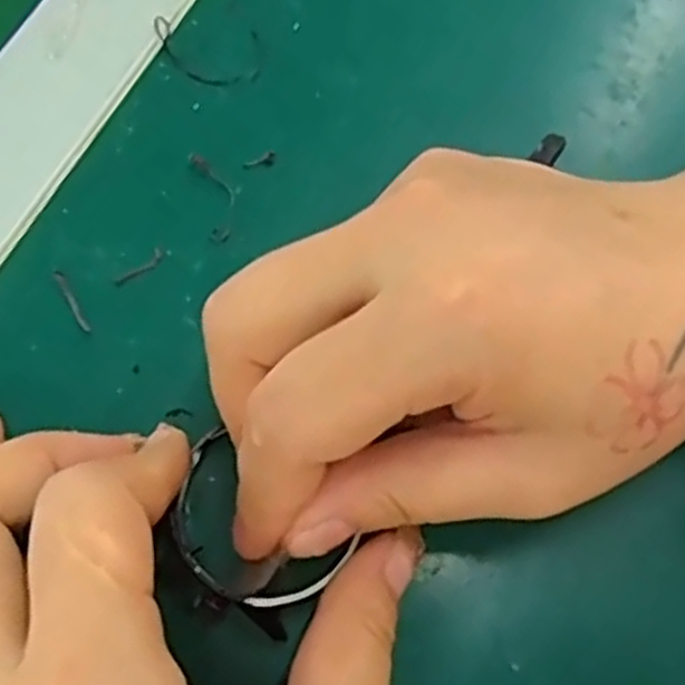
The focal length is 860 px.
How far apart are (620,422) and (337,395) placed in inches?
2.16

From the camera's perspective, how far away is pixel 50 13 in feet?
0.855

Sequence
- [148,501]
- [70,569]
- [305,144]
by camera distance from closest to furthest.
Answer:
[70,569] → [148,501] → [305,144]

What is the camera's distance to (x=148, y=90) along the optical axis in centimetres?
25.1

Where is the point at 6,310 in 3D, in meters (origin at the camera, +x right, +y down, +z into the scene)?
(-0.088, -0.008, 0.226)

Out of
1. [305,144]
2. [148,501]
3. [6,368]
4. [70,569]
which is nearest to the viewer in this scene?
[70,569]

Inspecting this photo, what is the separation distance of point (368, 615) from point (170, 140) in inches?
5.58

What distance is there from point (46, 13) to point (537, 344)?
19.4 centimetres

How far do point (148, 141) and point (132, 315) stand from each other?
0.053m

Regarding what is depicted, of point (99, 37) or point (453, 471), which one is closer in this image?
point (453, 471)

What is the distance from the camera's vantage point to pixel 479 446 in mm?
174

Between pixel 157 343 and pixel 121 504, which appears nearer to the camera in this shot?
pixel 121 504

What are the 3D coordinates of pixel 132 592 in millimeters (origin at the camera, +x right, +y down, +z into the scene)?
(-37, 44, 154)

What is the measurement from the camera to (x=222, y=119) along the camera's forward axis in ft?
0.812

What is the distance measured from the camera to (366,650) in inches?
7.01

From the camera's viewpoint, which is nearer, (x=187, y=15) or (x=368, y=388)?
(x=368, y=388)

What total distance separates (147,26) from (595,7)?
14.2cm

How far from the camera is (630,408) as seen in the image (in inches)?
6.44

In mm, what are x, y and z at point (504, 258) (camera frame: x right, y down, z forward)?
(30, -15, 158)

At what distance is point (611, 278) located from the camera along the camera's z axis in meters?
0.162

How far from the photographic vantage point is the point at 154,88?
0.252 metres

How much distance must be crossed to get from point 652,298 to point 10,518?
13.3 cm

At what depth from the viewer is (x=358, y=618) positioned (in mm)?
181
